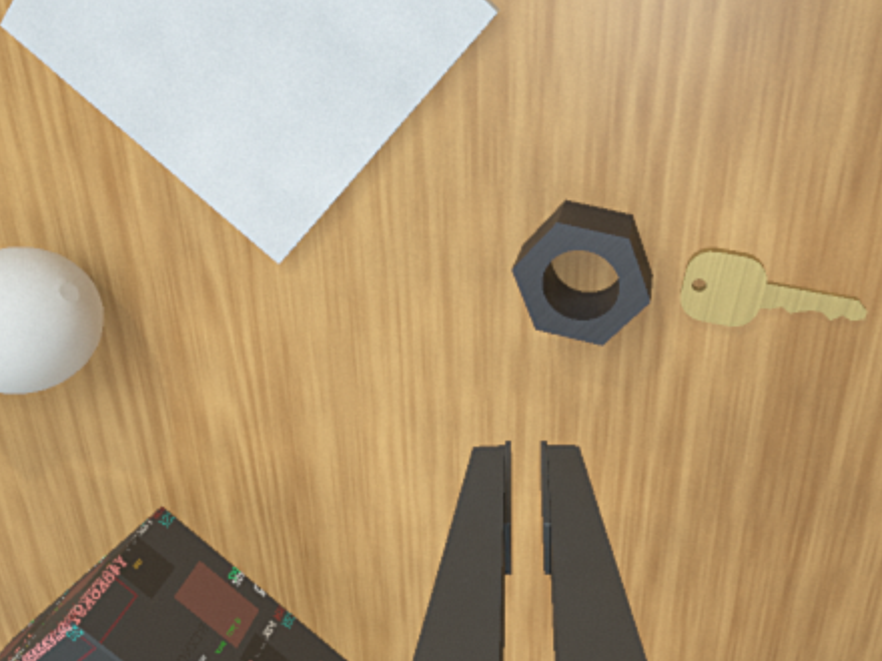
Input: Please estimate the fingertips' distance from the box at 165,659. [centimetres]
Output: 20.0 centimetres
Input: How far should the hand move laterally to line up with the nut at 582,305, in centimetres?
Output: Right 1.6 centimetres
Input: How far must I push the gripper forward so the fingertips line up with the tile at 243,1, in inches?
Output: 4.4 inches
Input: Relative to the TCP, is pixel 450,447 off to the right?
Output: Nope
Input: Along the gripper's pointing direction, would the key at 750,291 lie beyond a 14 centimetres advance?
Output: Nope
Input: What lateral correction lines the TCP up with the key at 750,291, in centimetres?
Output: Right 6.1 centimetres
